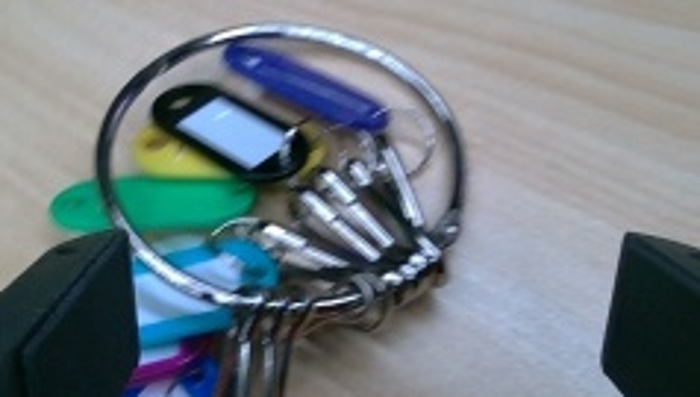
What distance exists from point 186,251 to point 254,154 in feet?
0.092

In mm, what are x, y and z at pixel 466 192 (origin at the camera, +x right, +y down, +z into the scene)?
(28, -1, 159)

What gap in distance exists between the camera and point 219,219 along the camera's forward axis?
0.142 meters

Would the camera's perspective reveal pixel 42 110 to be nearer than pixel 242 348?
No

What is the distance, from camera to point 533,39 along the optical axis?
0.600 ft

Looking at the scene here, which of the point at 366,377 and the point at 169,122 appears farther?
the point at 169,122

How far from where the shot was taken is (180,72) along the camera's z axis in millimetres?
175

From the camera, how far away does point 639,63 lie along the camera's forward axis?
17.9 cm

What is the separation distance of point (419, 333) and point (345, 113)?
0.056m

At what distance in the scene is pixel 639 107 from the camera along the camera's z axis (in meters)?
0.172

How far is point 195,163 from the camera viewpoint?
0.496 ft

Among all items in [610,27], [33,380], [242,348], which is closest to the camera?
[33,380]

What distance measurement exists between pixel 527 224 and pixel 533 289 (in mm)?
16

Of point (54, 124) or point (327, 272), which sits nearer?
point (327, 272)

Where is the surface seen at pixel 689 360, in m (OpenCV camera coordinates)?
(0.043, 0.020, 0.081)

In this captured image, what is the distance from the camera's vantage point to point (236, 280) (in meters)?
0.128

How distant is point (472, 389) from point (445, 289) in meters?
0.023

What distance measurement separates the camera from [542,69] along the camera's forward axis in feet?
0.583

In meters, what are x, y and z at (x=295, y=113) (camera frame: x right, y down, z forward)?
(-0.014, -0.022, 0.166)

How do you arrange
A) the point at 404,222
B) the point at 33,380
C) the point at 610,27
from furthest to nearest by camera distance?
the point at 610,27 > the point at 404,222 > the point at 33,380

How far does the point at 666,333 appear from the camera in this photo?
8.5 cm
